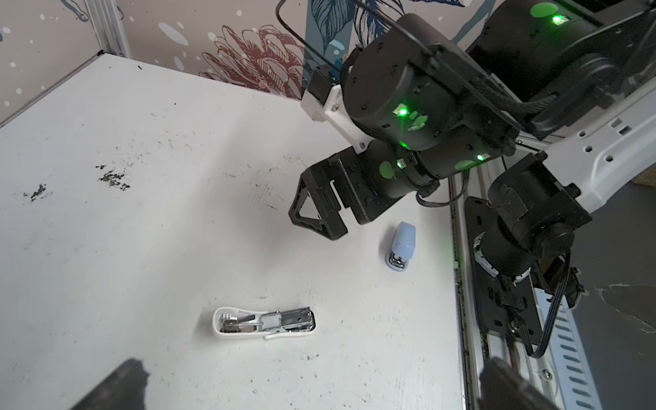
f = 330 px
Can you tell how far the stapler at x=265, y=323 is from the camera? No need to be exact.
The range from the camera to the stapler at x=265, y=323 is 14 inches.
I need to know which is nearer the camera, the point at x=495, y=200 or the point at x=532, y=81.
When the point at x=495, y=200 and the point at x=532, y=81 are compared by distance to the camera, the closer is the point at x=532, y=81.
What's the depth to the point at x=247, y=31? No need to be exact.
Seen from the camera, the point at x=247, y=31 lies at a depth of 24 inches.
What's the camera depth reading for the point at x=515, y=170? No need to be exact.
Looking through the camera, the point at x=515, y=170 is about 15 inches away.
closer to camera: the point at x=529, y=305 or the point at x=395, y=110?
Of the point at x=529, y=305 and the point at x=395, y=110, nearest the camera position is the point at x=395, y=110.
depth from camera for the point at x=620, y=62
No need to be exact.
Looking through the camera, the point at x=620, y=62 is about 8 inches away.
